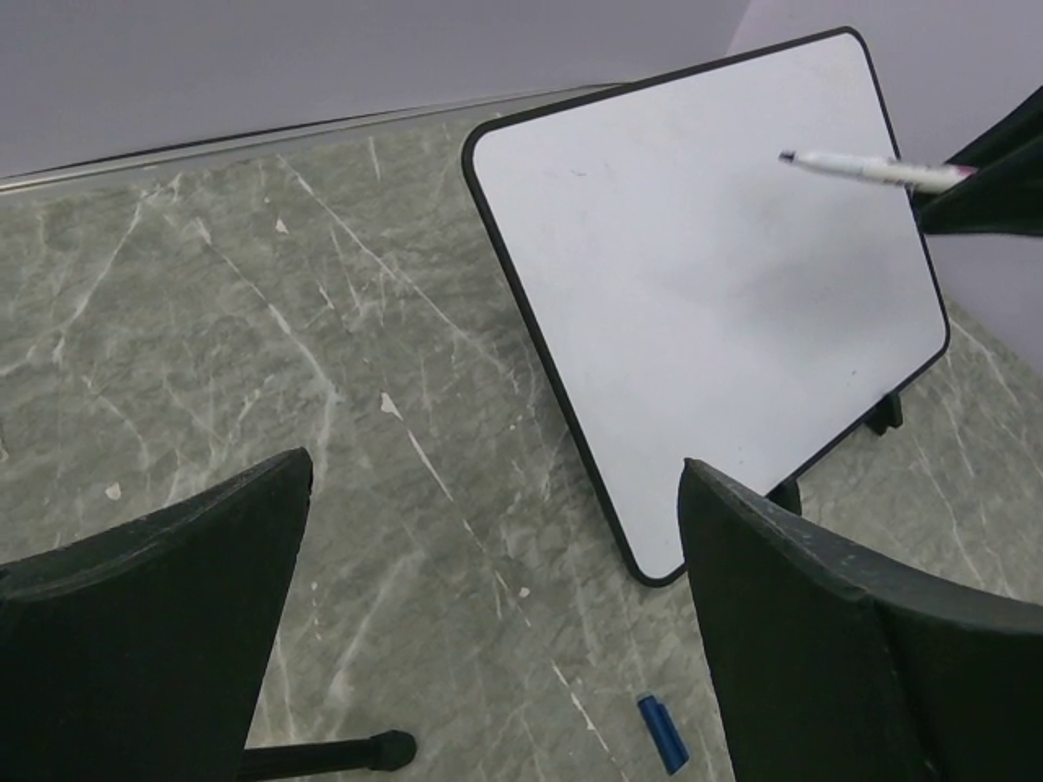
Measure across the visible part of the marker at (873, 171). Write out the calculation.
Physical span ≈ 6.9 cm
Edges: (783, 162), (960, 181)
Span in pixels = √((960 - 783)² + (181 - 162)²) = 178 px
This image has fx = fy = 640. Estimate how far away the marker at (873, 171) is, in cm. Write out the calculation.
Distance = focal length × physical span / span in pixels = 640 × 6.9 / 178 = 24.8 cm
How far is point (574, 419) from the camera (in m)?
0.375
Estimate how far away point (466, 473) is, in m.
0.442
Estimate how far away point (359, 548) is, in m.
0.397
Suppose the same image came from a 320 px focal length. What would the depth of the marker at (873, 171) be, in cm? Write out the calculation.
Distance = focal length × physical span / span in pixels = 320 × 6.9 / 178 = 12.4 cm
